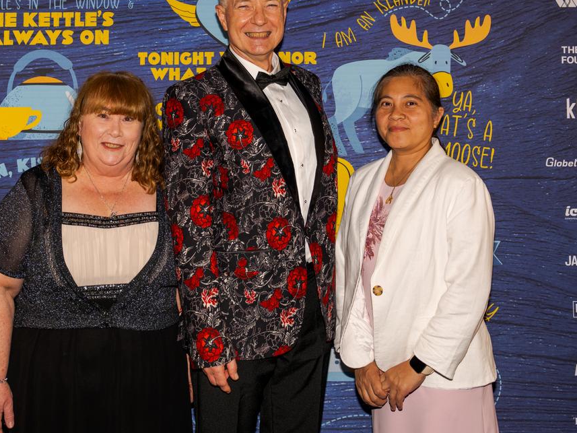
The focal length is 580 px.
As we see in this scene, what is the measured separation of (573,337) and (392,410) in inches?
53.1

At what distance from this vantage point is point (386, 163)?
2.21 metres

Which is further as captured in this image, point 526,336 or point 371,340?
point 526,336

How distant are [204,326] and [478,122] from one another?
174cm

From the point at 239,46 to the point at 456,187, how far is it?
879 millimetres

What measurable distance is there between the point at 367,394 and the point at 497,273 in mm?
1123

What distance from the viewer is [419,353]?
193 centimetres

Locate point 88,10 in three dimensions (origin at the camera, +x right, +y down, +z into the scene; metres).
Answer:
(-0.93, -0.96, 2.67)

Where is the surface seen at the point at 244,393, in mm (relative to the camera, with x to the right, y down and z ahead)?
(-145, 587, 1925)

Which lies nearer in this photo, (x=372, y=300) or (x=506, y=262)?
(x=372, y=300)

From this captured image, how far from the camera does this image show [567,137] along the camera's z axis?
286cm

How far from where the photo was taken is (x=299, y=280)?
6.35ft

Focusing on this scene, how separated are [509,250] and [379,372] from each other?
1160 millimetres

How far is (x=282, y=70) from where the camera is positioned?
205 centimetres

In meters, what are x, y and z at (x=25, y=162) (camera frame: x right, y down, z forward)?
(-1.24, -0.25, 2.69)

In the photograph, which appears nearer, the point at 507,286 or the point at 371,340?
the point at 371,340

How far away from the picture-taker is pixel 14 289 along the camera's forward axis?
75.8 inches

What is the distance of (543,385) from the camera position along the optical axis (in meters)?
2.89

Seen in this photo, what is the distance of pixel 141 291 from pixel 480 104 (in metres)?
1.84

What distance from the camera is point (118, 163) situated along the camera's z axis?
2001 mm

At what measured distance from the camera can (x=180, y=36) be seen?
2715mm
